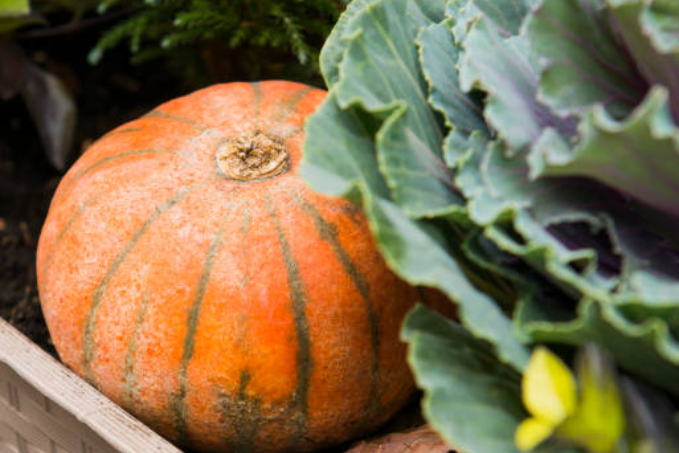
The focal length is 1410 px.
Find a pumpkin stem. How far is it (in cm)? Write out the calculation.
Position in the image: (252, 156)
Edges: (216, 158), (289, 155)
Apparent span = sqrt((289 - 216)^2 + (158 - 155)^2) = 73 px
Real span ≈ 3.8 cm
Depth = focal length * real span / apparent span = 1410 * 3.8 / 73 = 73.4 cm
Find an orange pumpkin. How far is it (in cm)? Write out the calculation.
Position in the image: (223, 280)
Edges: (101, 139), (360, 433)
Apparent span = sqrt((360 - 101)^2 + (433 - 139)^2) = 392 px
Real span ≈ 20.1 cm
Depth = focal length * real span / apparent span = 1410 * 20.1 / 392 = 72.3 cm
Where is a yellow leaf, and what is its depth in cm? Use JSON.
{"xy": [596, 407], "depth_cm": 52.9}
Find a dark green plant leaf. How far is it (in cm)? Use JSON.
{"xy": [494, 424], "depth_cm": 59.2}
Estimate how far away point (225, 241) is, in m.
0.711
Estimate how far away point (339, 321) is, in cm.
71.6
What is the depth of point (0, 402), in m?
0.828
